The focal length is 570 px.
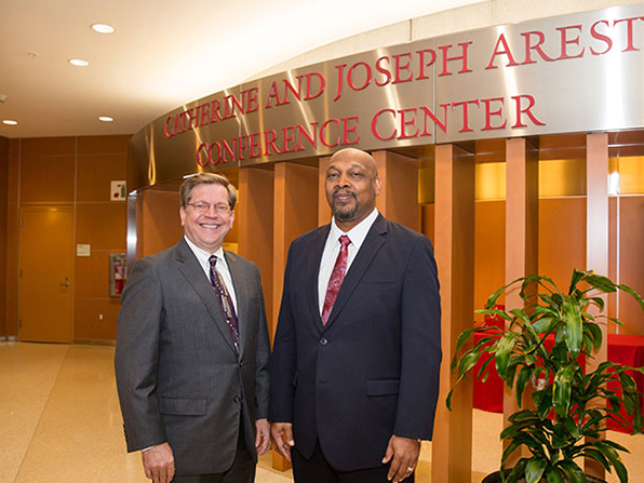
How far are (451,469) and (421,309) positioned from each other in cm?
189

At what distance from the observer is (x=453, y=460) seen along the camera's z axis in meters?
3.37

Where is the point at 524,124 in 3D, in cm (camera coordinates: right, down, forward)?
(105, -61, 300)

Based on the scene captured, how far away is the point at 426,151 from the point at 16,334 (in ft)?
27.8

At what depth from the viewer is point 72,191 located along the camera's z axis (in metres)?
9.30

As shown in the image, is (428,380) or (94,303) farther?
(94,303)

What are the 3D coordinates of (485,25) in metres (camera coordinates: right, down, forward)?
(1.14, -1.50, 4.00)

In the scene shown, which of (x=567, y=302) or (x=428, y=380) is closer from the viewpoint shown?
(x=428, y=380)

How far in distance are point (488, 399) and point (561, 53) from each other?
3.52 m

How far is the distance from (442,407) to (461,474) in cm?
48

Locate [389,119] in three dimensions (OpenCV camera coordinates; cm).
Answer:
(40, -72, 341)

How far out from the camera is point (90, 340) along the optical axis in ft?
29.8

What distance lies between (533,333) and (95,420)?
415cm

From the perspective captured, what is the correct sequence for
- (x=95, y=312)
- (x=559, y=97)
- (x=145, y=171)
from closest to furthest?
1. (x=559, y=97)
2. (x=145, y=171)
3. (x=95, y=312)

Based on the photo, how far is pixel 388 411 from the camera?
1912 mm

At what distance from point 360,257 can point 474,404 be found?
4110 mm

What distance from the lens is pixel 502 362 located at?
94.2 inches

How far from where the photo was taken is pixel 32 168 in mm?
9444

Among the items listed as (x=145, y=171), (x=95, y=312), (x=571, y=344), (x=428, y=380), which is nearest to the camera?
(x=428, y=380)

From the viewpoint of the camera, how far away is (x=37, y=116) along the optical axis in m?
7.96

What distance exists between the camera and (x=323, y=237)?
2135mm

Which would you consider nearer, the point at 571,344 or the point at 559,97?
the point at 571,344

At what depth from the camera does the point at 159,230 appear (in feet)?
21.3
